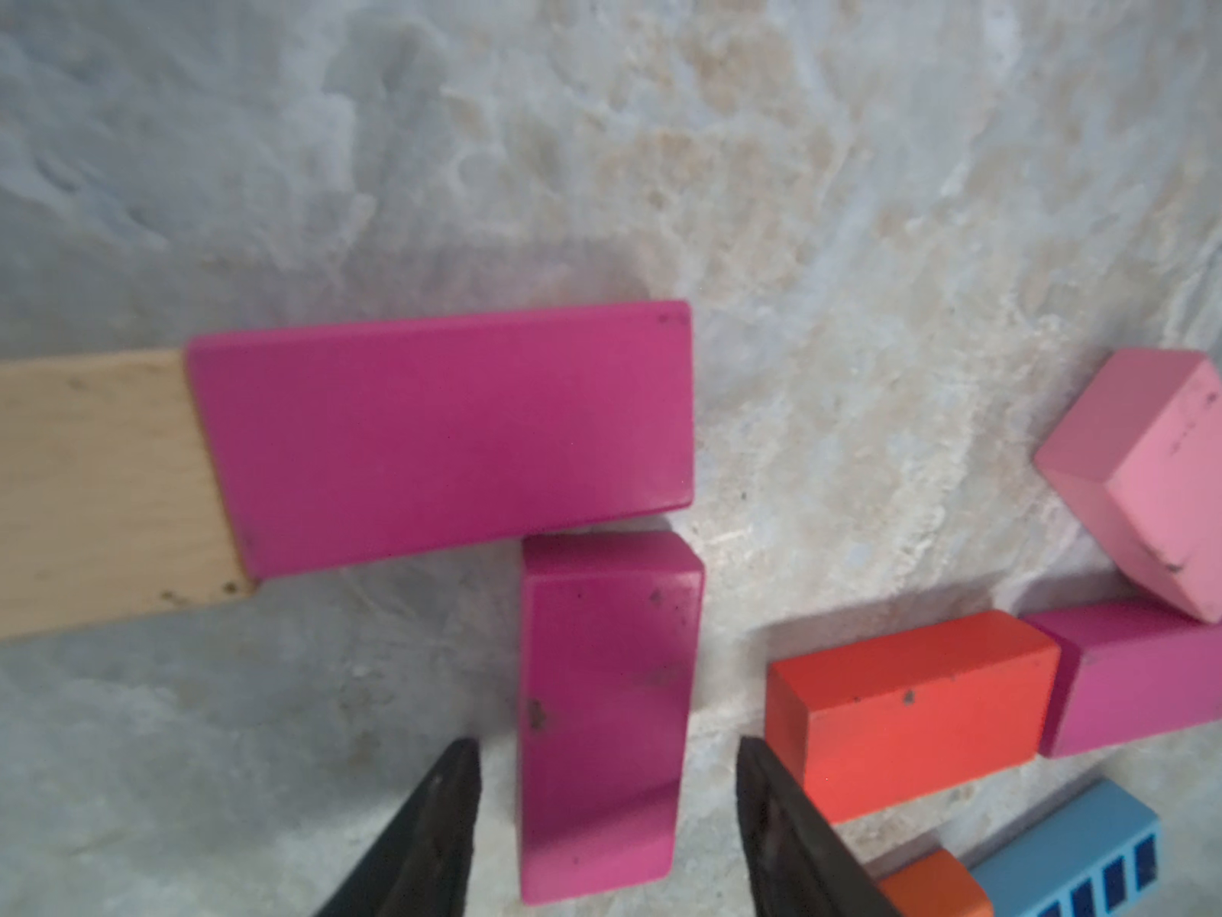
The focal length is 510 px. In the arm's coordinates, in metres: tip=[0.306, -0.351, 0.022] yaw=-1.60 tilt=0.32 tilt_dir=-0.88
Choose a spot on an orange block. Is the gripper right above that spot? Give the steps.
Orange block: pixel (897, 714)
Where the gripper would land: (609, 757)
Offset right in the picture ≈ 0.057 m
Offset up in the picture ≈ 0.004 m
Picture right, in the arm's axes = (cos(yaw), sin(yaw)) = (cos(-1.60), sin(-1.60)) = (-0.029, -1.000)
Picture up, in the arm's axes = (-sin(yaw), cos(yaw)) = (1.000, -0.029)
Move = offset right × picture right + offset up × picture up = 0.057 × (-0.029, -1.000) + 0.004 × (1.000, -0.029) = (0.002, -0.057) m
Target = tip + move = (0.306, -0.351) + (0.002, -0.057) = (0.308, -0.408) m
Distance to move = √(0.002² + (-0.057)²) = 0.057 m
Lined up (within 0.02 m)? 0.057 ≥ 0.02, so no
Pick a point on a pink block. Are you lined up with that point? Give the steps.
Pink block: pixel (612, 590)
Where the gripper would land: (609, 757)
Offset right in the picture ≈ -0.001 m
Offset up in the picture ≈ 0.036 m
Picture right, in the arm's axes = (cos(yaw), sin(yaw)) = (cos(-1.60), sin(-1.60)) = (-0.029, -1.000)
Picture up, in the arm's axes = (-sin(yaw), cos(yaw)) = (1.000, -0.029)
Move = offset right × picture right + offset up × picture up = -0.001 × (-0.029, -1.000) + 0.036 × (1.000, -0.029) = (0.036, 0.000) m
Target = tip + move = (0.306, -0.351) + (0.036, 0.000) = (0.342, -0.351) m
Distance to move = √(0.036² + 0.000²) = 0.036 m
Lined up (within 0.02 m)? 0.036 ≥ 0.02, so no
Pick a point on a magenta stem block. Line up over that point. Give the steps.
Magenta stem block: pixel (1152, 670)
Where the gripper would land: (609, 757)
Offset right in the picture ≈ 0.126 m
Offset up in the picture ≈ 0.001 m
Picture right, in the arm's axes = (cos(yaw), sin(yaw)) = (cos(-1.60), sin(-1.60)) = (-0.029, -1.000)
Picture up, in the arm's axes = (-sin(yaw), cos(yaw)) = (1.000, -0.029)
Move = offset right × picture right + offset up × picture up = 0.126 × (-0.029, -1.000) + 0.001 × (1.000, -0.029) = (-0.003, -0.126) m
Target = tip + move = (0.306, -0.351) + (-0.003, -0.126) = (0.303, -0.477) m
Distance to move = √((-0.003)² + (-0.126)²) = 0.126 m
Lined up to begin with (within 0.02 m)? 0.126 ≥ 0.02, so no
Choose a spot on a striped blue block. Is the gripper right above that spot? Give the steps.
Striped blue block: pixel (1081, 864)
Where the gripper would land: (609, 757)
Offset right in the picture ≈ 0.133 m
Offset up in the picture ≈ -0.061 m
Picture right, in the arm's axes = (cos(yaw), sin(yaw)) = (cos(-1.60), sin(-1.60)) = (-0.029, -1.000)
Picture up, in the arm's axes = (-sin(yaw), cos(yaw)) = (1.000, -0.029)
Move = offset right × picture right + offset up × picture up = 0.133 × (-0.029, -1.000) + (-0.061) × (1.000, -0.029) = (-0.065, -0.131) m
Target = tip + move = (0.306, -0.351) + (-0.065, -0.131) = (0.241, -0.482) m
Distance to move = √((-0.065)² + (-0.131)²) = 0.146 m
Lined up (within 0.02 m)? 0.146 ≥ 0.02, so no
